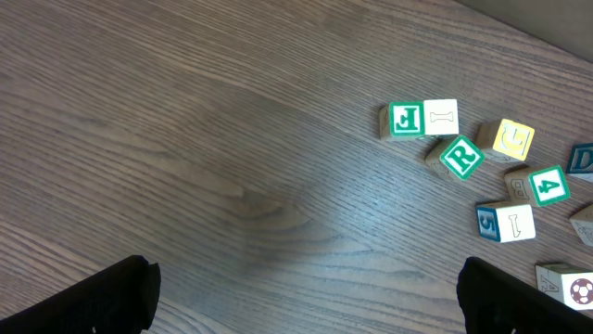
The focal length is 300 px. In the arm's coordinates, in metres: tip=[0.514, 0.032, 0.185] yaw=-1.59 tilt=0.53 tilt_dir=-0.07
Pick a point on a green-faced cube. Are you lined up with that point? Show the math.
Green-faced cube: pixel (456, 158)
Where the gripper would land: (290, 217)
Gap right in the image ≈ 0.141 m
Gap up in the image ≈ 0.054 m
Image right, in the arm's axes = (cos(yaw), sin(yaw)) = (cos(-1.59), sin(-1.59)) = (-0.019, -1.000)
Image up, in the arm's axes = (-sin(yaw), cos(yaw)) = (1.000, -0.019)
Move = gap right × image right + gap up × image up = 0.141 × (-0.019, -1.000) + 0.054 × (1.000, -0.019) = (0.051, -0.142) m
Target = tip + move = (0.514, 0.032) + (0.051, -0.142) = (0.565, -0.110) m
Length of the move = √(0.051² + (-0.142)²) = 0.151 m
Lined up (within 0.02 m)? 0.151 ≥ 0.02, so no
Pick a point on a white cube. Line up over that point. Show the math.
White cube: pixel (505, 217)
Where the gripper would land: (290, 217)
Gap right in the image ≈ 0.181 m
Gap up in the image ≈ 0.003 m
Image right, in the arm's axes = (cos(yaw), sin(yaw)) = (cos(-1.59), sin(-1.59)) = (-0.019, -1.000)
Image up, in the arm's axes = (-sin(yaw), cos(yaw)) = (1.000, -0.019)
Move = gap right × image right + gap up × image up = 0.181 × (-0.019, -1.000) + 0.003 × (1.000, -0.019) = (0.000, -0.181) m
Target = tip + move = (0.514, 0.032) + (0.000, -0.181) = (0.514, -0.149) m
Length of the move = √(0.000² + (-0.181)²) = 0.181 m
Already lined up (within 0.02 m)? 0.181 ≥ 0.02, so no
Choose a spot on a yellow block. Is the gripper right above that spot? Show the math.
Yellow block: pixel (515, 134)
Where the gripper would land: (290, 217)
Gap right in the image ≈ 0.192 m
Gap up in the image ≈ 0.075 m
Image right, in the arm's axes = (cos(yaw), sin(yaw)) = (cos(-1.59), sin(-1.59)) = (-0.019, -1.000)
Image up, in the arm's axes = (-sin(yaw), cos(yaw)) = (1.000, -0.019)
Move = gap right × image right + gap up × image up = 0.192 × (-0.019, -1.000) + 0.075 × (1.000, -0.019) = (0.071, -0.193) m
Target = tip + move = (0.514, 0.032) + (0.071, -0.193) = (0.585, -0.161) m
Length of the move = √(0.071² + (-0.193)²) = 0.206 m
Lined up (within 0.02 m)? 0.206 ≥ 0.02, so no
